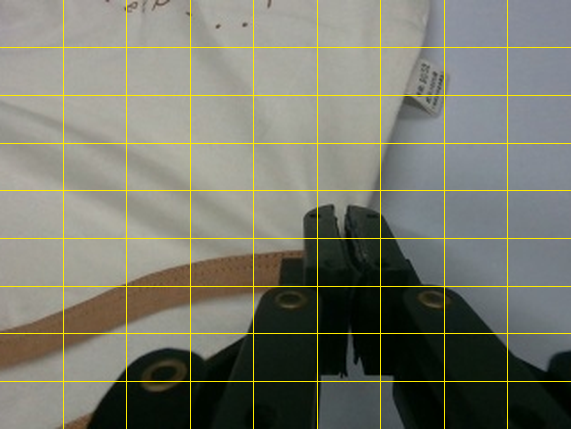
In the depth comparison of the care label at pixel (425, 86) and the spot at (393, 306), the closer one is the spot at (393, 306).
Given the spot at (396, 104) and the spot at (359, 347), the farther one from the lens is the spot at (396, 104).
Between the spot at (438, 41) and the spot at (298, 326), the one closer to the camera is the spot at (298, 326).
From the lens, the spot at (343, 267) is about 7.7cm away.
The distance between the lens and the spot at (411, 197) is 12.3cm.
